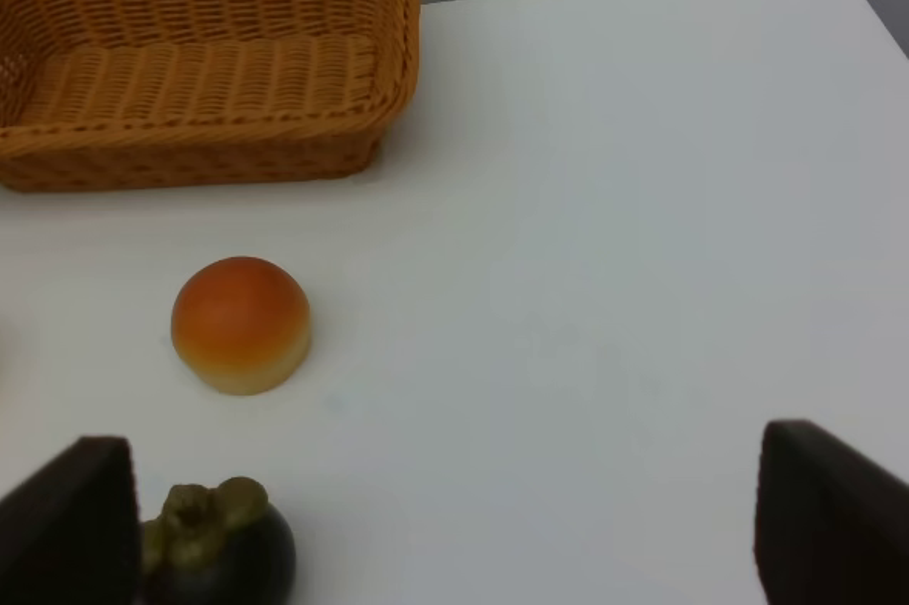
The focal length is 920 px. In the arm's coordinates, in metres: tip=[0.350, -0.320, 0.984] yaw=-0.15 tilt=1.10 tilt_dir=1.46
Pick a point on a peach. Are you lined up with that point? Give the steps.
Peach: at (239, 324)
Where the gripper would land if it went straight down: below the image
Offset right in the image ~ -0.103 m
Offset up in the image ~ 0.196 m
Image right, in the arm's axes = (cos(yaw), sin(yaw)) = (cos(-0.15), sin(-0.15)) = (0.989, -0.149)
Image up, in the arm's axes = (-sin(yaw), cos(yaw)) = (0.149, 0.989)
Move = offset right * image right + offset up * image up = -0.103 * (0.989, -0.149) + 0.196 * (0.149, 0.989) = (-0.073, 0.209) m
Target = tip + move = (0.350, -0.320) + (-0.073, 0.209) = (0.277, -0.111) m
Distance to move = sqrt((-0.073)**2 + 0.209**2) = 0.221 m
Lined up (within 0.02 m)? 0.221 >= 0.02, so no
